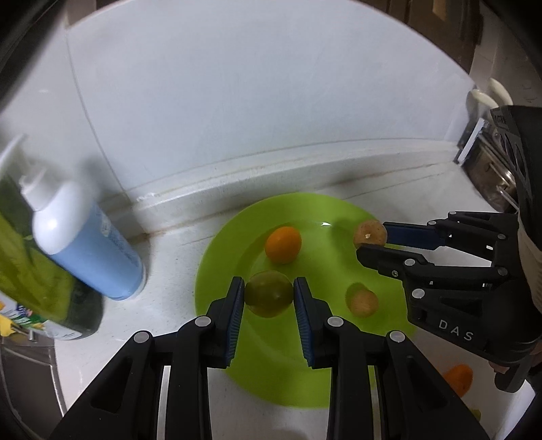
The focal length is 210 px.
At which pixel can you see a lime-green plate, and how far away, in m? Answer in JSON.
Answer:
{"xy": [314, 378], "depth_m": 0.135}

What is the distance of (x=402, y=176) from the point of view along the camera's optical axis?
308 mm

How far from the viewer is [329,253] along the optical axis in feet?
0.692

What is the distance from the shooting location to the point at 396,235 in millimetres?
145

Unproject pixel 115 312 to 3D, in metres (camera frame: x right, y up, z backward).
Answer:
(-0.165, -0.089, -0.166)

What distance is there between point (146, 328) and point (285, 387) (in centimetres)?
13.9

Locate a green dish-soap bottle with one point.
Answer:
(30, 281)

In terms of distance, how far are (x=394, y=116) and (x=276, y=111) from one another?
0.623ft

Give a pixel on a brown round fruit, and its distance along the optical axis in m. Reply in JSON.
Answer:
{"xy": [370, 233], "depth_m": 0.143}

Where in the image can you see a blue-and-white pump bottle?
[84, 244]

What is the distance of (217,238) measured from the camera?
7.85 inches

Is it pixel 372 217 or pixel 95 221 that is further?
pixel 372 217

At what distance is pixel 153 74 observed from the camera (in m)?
0.108

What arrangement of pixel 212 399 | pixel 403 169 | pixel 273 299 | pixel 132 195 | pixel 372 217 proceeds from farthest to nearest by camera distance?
pixel 403 169 → pixel 372 217 → pixel 132 195 → pixel 212 399 → pixel 273 299

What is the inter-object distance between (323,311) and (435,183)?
1.329 feet

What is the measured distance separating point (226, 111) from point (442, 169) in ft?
1.611

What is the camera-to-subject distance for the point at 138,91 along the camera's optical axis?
11.3 centimetres

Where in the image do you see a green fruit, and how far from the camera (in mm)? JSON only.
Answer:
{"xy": [269, 298], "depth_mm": 106}

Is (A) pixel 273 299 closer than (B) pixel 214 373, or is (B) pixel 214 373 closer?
(A) pixel 273 299

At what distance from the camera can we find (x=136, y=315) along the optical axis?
168 millimetres

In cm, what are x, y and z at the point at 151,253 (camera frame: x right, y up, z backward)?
(-13.4, -2.6, -21.1)

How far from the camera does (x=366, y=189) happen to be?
28.0 centimetres

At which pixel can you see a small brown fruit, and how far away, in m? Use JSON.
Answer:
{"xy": [363, 303], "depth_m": 0.160}
